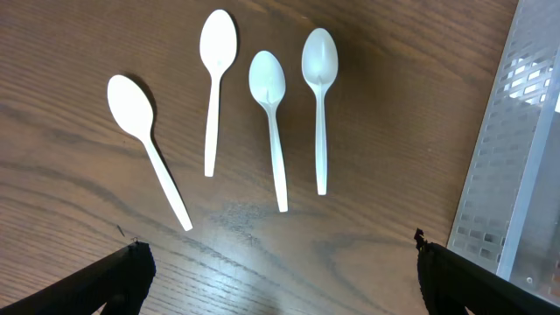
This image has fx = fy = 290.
The lateral offset of the spoon located at (129, 103) from the gripper fingertips is 153 millimeters left.
The lateral offset of the white plastic utensil located at (219, 36) from the gripper fingertips is 65 millimeters left.
The scene depth at the spoon located at (129, 103) is 282 millimeters.
Looking down the gripper's axis, the fingertips are behind the white plastic utensil located at (219, 36) by 245 millimeters.
On the wrist cam picture, the white plastic utensil located at (219, 36) is away from where the fingers aim, vertically, by 57 millimeters up.
